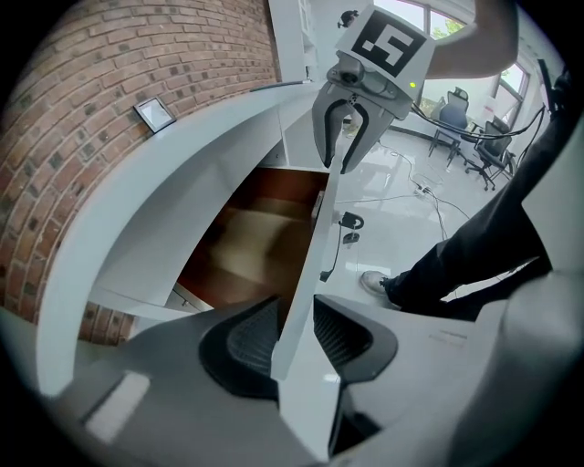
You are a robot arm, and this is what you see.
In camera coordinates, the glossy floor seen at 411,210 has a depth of eight hundred fifty-three millimetres.
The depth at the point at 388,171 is one thousand one hundred twenty-one millimetres.
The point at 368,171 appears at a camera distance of one thousand one hundred forty-five millimetres.
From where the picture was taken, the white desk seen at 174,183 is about seventy-nine millimetres away.
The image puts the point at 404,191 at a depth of nine hundred fifty-six millimetres.
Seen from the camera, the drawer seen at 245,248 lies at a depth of two hundred eighty-one millimetres.
